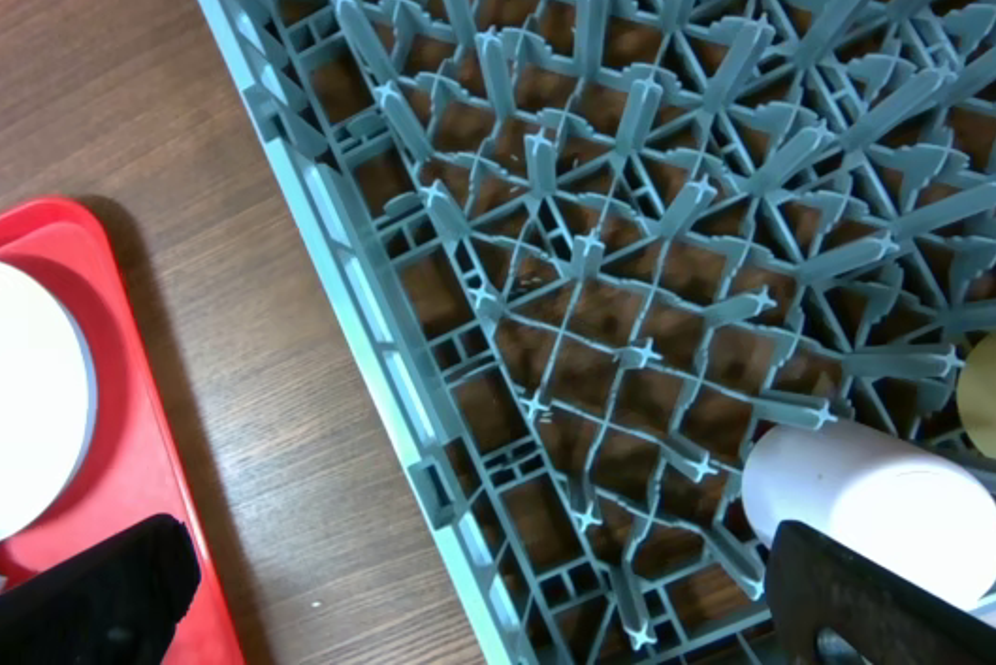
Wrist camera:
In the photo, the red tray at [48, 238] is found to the left of the gripper.
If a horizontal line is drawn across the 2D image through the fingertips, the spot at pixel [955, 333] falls above it.
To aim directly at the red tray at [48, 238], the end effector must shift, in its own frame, down.
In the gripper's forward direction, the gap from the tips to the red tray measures 13 inches.
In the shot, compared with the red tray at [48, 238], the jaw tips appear lower.
